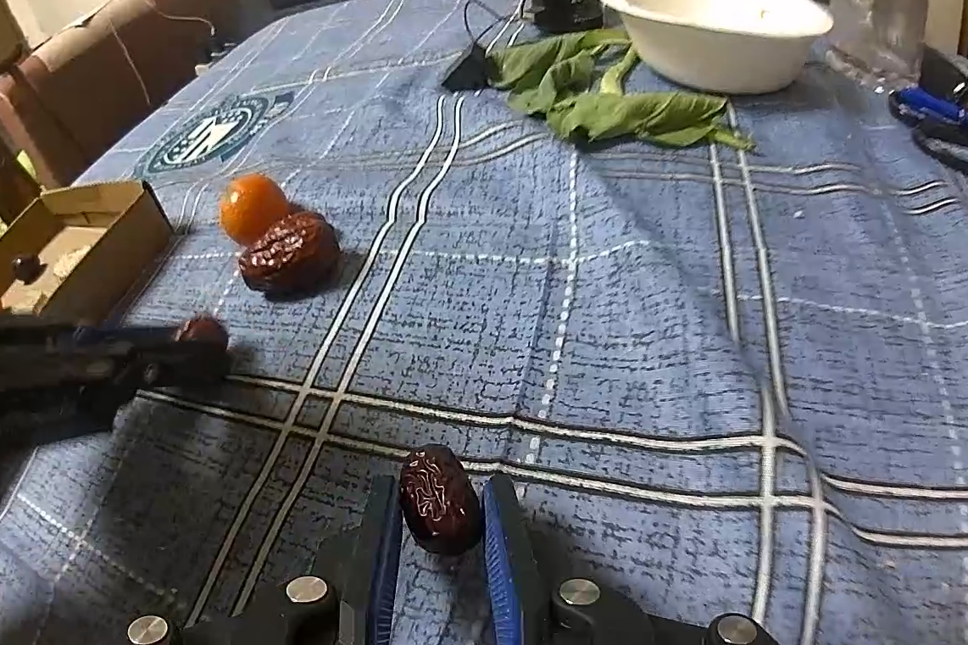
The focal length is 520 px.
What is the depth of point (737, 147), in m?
0.203
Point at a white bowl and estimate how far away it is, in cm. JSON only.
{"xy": [709, 30], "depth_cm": 18.9}
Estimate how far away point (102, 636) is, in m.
0.133
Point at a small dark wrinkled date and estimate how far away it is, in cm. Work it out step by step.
Location: (441, 508)
Edge pixels: (413, 453), (463, 553)
Span in pixels = √((463 - 413)² + (553 - 453)²) = 112 px
Real span ≈ 2.7 cm
Distance = focal length × real span / span in pixels = 520 × 2.7 / 112 = 12.5 cm
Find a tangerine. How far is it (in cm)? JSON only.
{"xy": [253, 205], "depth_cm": 22.1}
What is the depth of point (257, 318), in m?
0.210
